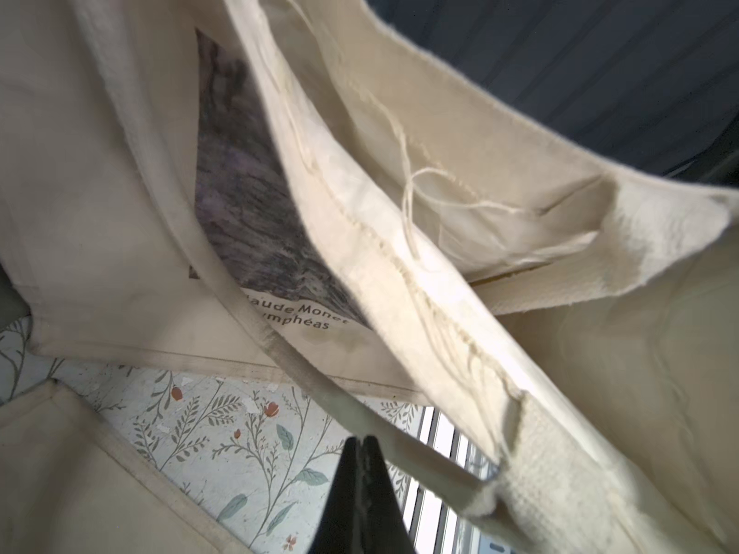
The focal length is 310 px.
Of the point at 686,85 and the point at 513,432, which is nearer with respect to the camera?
the point at 513,432

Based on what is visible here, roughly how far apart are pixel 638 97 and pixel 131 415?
0.687 metres

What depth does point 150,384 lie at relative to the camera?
0.852 feet

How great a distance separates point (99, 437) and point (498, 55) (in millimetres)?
606

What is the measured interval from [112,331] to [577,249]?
0.315m

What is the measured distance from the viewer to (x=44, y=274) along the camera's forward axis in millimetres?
196

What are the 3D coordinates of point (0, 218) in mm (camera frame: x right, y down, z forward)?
(-196, -29, 158)

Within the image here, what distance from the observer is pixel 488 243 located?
109 millimetres

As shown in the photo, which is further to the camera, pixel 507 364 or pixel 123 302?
pixel 123 302

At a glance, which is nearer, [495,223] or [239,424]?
[495,223]

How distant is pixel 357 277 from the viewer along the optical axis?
7.8 cm

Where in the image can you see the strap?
(300, 369)

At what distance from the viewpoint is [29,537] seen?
0.662 ft

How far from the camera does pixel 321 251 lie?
75 mm

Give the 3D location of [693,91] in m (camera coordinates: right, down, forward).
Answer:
(0.423, -0.228, 0.418)

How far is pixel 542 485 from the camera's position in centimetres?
8.1

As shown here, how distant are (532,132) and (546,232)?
31 mm

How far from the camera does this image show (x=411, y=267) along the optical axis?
8.6cm
